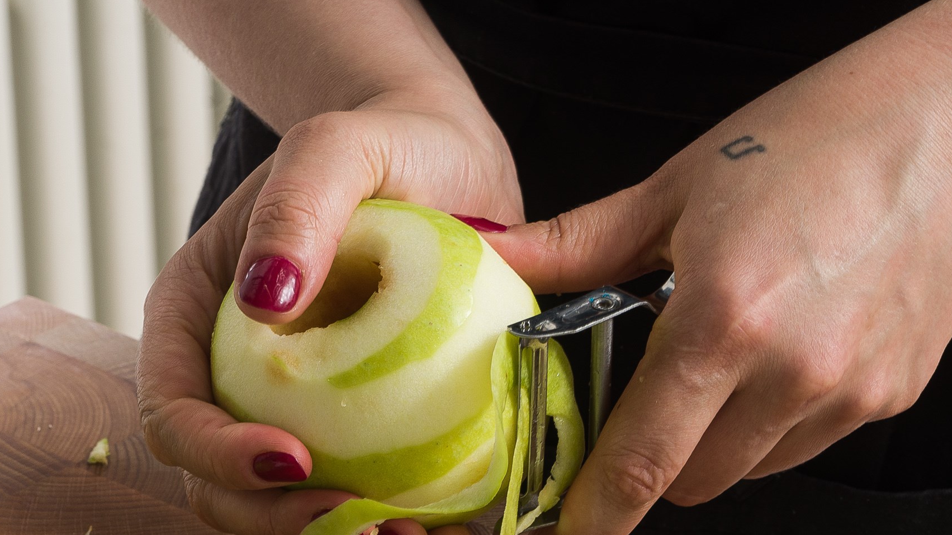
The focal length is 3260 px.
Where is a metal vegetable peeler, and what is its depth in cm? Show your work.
Pixel: (537, 364)
Endpoints: (521, 491), (612, 286)
Span in the image = √((612 - 521)² + (491 - 286)²) = 224 px
Actual span ≈ 5.3 cm
Depth = focal length · actual span / span in the image = 3260 · 5.3 / 224 = 77.1 cm
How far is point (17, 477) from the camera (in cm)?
93.3
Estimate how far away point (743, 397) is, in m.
0.801
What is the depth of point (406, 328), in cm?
77.2
